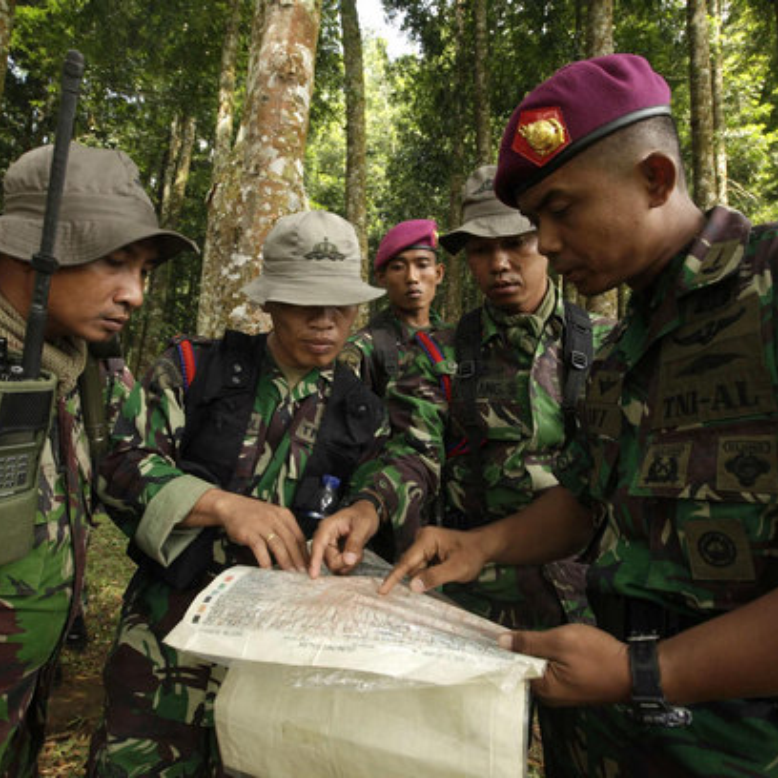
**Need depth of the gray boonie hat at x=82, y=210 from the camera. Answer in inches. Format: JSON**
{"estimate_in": 34.1}

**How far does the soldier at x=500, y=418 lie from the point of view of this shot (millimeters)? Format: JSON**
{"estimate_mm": 1272}

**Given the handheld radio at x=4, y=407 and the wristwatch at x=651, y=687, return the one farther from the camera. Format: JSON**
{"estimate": "handheld radio"}

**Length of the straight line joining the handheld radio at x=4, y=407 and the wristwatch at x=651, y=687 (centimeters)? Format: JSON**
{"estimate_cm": 67.2}

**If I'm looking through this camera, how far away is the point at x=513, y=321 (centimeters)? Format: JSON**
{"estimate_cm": 130.9}

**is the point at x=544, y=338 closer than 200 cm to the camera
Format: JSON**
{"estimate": true}

